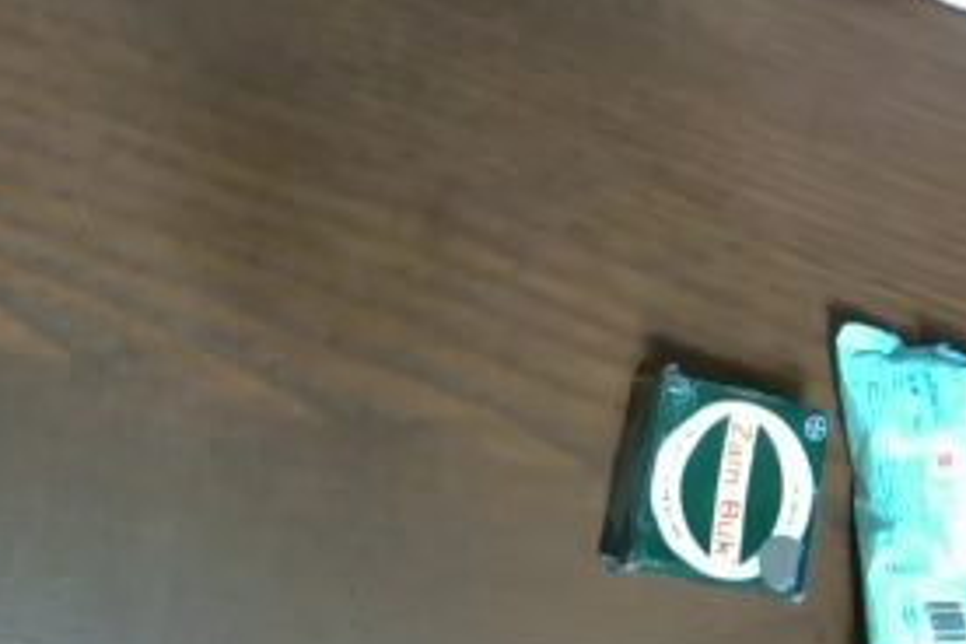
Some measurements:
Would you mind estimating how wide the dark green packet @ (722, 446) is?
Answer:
Roughly 2.6 inches
